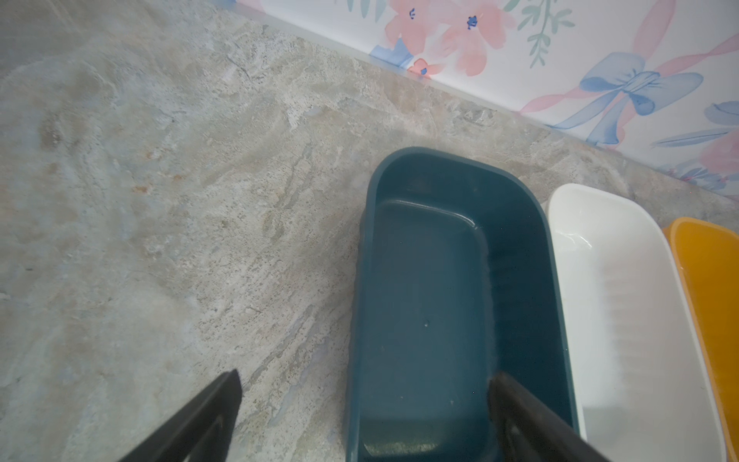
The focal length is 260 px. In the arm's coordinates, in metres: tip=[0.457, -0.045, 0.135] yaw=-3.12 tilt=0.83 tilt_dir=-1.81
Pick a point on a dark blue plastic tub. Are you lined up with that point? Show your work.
Dark blue plastic tub: pixel (458, 308)
Going straight down, the gripper lands at: (319, 357)
Gap right in the picture ≈ 0.129 m
Gap up in the picture ≈ 0.035 m
Picture right, in the arm's axes = (cos(yaw), sin(yaw)) = (cos(-3.12), sin(-3.12)) = (-1.000, -0.022)
Picture up, in the arm's axes = (-sin(yaw), cos(yaw)) = (0.022, -1.000)
Move = gap right * picture right + gap up * picture up = 0.129 * (-1.000, -0.022) + 0.035 * (0.022, -1.000) = (-0.128, -0.038) m
New position = tip + move = (0.457, -0.045) + (-0.128, -0.038) = (0.329, -0.083) m
Distance to move = sqrt((-0.128)^2 + (-0.038)^2) = 0.134 m
Lined up (within 0.02 m)? 0.134 >= 0.02, so no
